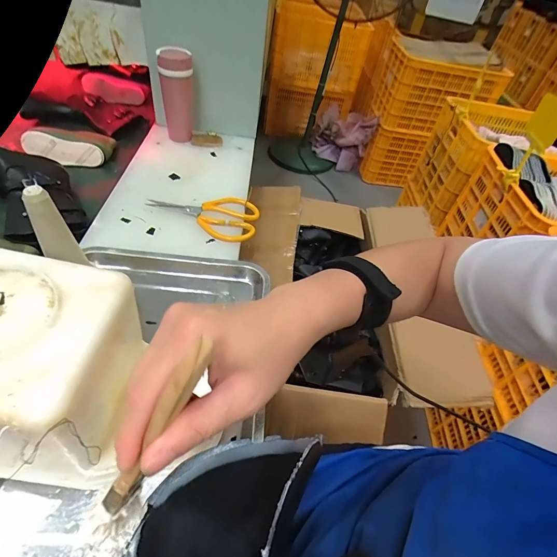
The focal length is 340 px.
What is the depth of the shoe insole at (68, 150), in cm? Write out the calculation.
Edges: (22, 134), (105, 161)
Actual size ≈ 18.2 cm
Size in the image = √((105 − 22)² + (161 − 134)²) = 87 px
Distance = focal length × actual size / size in the image = 340 × 18.2 / 87 = 71.1 cm
